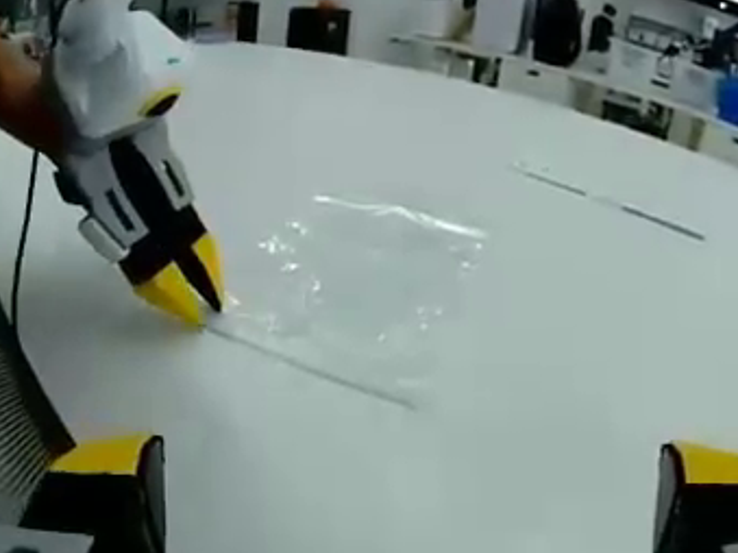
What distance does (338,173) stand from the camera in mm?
531

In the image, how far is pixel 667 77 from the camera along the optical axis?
186.8 cm

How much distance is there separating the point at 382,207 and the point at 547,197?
22.2 centimetres

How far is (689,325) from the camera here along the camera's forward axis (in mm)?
326

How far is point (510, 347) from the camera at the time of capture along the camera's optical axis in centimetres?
29.9

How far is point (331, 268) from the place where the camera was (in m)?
0.360

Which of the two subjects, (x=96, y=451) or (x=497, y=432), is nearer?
(x=96, y=451)

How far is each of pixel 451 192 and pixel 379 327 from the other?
0.260m

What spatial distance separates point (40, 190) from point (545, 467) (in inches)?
21.45

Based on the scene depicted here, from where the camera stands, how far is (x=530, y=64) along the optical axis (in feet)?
6.995

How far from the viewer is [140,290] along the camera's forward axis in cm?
26.3

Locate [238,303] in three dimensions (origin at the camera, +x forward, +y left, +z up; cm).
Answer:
(31.4, 9.1, -2.0)

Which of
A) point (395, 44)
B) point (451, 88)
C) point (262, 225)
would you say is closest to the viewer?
point (262, 225)

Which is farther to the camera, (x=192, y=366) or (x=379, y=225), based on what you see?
(x=379, y=225)

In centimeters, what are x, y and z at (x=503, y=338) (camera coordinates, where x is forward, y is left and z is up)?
(30.6, -9.1, -4.4)

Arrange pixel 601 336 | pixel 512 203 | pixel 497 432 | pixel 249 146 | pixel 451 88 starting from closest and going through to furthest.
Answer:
1. pixel 497 432
2. pixel 601 336
3. pixel 512 203
4. pixel 249 146
5. pixel 451 88

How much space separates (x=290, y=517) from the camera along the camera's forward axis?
0.188m

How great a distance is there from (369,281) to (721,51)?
5617 mm

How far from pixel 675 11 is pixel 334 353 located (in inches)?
232.78

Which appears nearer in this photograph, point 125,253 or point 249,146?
point 125,253

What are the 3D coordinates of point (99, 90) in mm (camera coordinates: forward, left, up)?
(188, 137, 87)

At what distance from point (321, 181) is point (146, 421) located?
0.343 m

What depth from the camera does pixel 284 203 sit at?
0.448 metres
